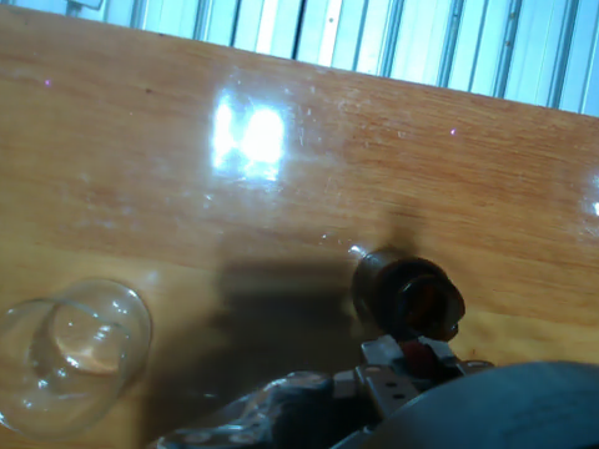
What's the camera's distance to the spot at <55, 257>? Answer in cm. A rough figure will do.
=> around 41 centimetres
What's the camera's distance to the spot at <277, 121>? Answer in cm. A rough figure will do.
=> around 42 centimetres
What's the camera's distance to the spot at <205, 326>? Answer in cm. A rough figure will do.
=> around 42 centimetres
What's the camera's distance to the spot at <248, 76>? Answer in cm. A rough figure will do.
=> around 41 centimetres
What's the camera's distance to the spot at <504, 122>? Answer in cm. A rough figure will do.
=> around 43 centimetres
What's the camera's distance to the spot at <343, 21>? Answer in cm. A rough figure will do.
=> around 42 centimetres
